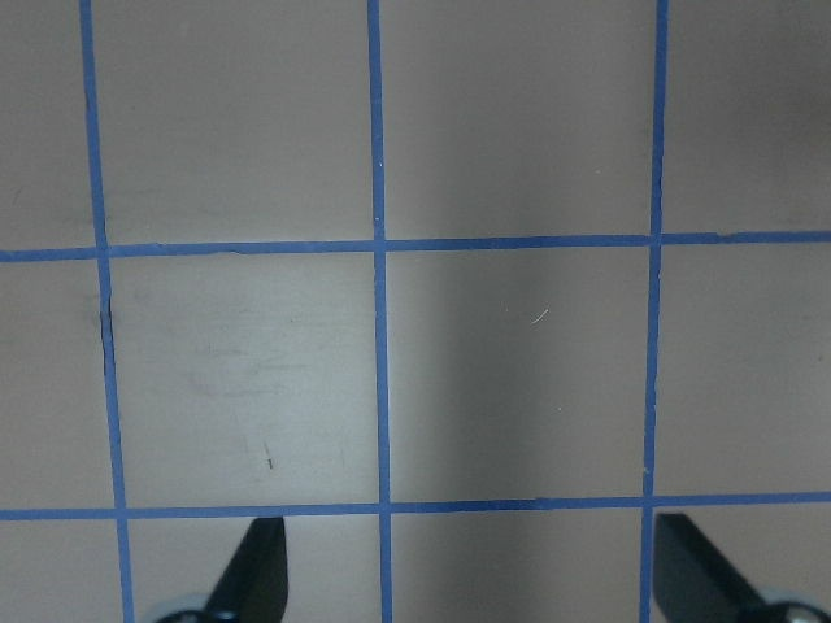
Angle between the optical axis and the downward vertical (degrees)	6
